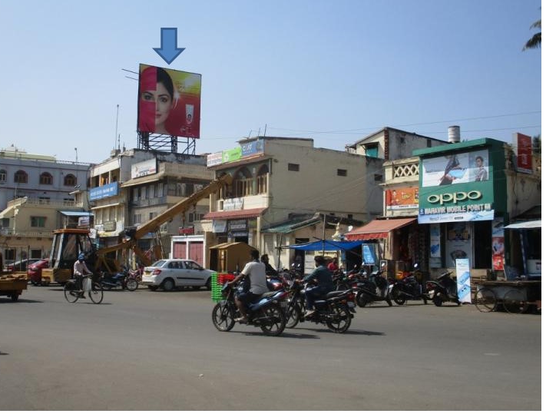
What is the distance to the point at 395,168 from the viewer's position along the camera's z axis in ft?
94.3

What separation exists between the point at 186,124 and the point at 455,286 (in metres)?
30.2

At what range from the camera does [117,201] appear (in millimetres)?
52147

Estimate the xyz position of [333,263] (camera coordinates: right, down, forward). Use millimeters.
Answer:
(2223, 2210, 25408)

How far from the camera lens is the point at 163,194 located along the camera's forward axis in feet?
149

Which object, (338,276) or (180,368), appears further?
(338,276)

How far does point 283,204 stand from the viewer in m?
35.4

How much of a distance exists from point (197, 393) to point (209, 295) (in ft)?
72.1

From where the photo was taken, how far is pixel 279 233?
33.5 m

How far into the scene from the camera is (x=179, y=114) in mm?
48016

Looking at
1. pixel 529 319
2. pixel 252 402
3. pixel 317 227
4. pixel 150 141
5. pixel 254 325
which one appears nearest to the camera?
pixel 252 402

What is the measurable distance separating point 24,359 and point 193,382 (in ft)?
9.59

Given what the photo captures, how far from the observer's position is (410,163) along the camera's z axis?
91.6 feet

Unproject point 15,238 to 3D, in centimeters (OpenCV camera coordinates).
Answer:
(-2692, 309, 6348)

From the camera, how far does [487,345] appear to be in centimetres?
1147

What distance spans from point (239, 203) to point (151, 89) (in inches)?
562

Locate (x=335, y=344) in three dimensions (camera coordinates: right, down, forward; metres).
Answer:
(1.02, 2.42, 11.37)

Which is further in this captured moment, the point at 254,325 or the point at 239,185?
the point at 239,185

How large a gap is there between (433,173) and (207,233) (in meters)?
17.3

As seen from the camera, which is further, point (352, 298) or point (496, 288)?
point (496, 288)

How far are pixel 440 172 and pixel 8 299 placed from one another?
17.3m

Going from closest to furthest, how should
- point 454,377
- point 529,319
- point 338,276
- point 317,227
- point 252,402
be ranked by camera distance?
point 252,402, point 454,377, point 529,319, point 338,276, point 317,227

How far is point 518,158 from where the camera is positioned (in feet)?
79.7
